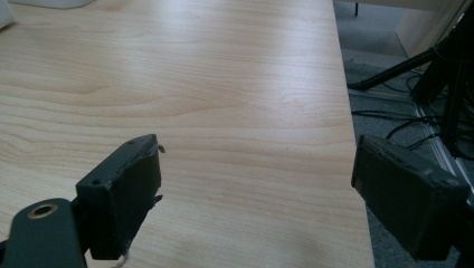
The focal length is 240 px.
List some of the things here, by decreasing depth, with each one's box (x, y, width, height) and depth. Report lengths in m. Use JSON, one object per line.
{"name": "black cable", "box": [352, 109, 90, 12], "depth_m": 1.153}
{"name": "black cable", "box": [456, 131, 18, 11], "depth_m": 1.033}
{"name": "black tripod", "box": [348, 3, 126, 154], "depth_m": 0.978}

